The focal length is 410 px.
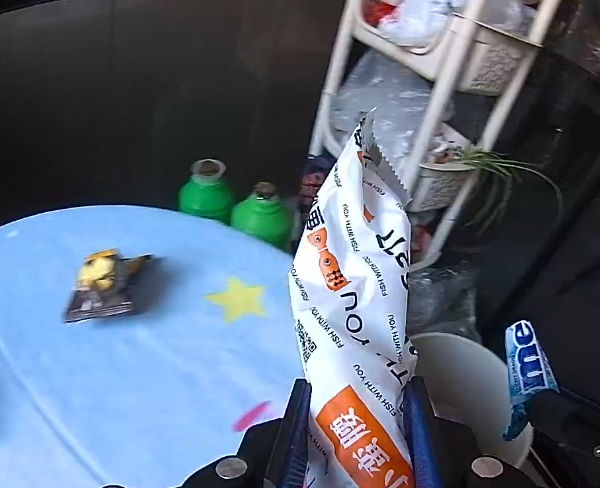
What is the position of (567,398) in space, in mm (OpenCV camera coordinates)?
(111, 63, 133)

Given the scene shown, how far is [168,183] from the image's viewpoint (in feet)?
3.64

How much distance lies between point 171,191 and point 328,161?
1.573 ft

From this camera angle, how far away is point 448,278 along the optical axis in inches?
33.75

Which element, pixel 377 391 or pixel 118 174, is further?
pixel 118 174

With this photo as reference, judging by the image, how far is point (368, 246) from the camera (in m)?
0.13

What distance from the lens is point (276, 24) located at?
0.94 m

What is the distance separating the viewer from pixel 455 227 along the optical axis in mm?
943

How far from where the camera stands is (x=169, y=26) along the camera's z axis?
81.9cm

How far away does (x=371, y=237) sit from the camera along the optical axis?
0.13m

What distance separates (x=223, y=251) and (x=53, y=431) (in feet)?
0.71

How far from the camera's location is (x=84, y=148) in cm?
90.6

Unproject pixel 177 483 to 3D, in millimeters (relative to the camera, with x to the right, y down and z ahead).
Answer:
(-82, 144, 214)

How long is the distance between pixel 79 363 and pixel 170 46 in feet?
2.69

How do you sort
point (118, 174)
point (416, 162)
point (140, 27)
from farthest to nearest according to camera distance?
point (118, 174) > point (140, 27) > point (416, 162)

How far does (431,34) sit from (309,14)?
1.541 ft

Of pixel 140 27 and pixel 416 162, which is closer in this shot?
pixel 416 162

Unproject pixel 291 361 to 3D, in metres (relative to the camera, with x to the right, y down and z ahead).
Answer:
(-0.007, 0.087, 0.294)

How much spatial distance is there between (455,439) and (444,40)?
0.67 m

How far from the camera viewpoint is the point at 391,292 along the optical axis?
0.408 feet

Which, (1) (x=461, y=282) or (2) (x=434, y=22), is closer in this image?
(2) (x=434, y=22)

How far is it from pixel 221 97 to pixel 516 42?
0.72 m

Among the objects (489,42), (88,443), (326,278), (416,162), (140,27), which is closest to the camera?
(326,278)
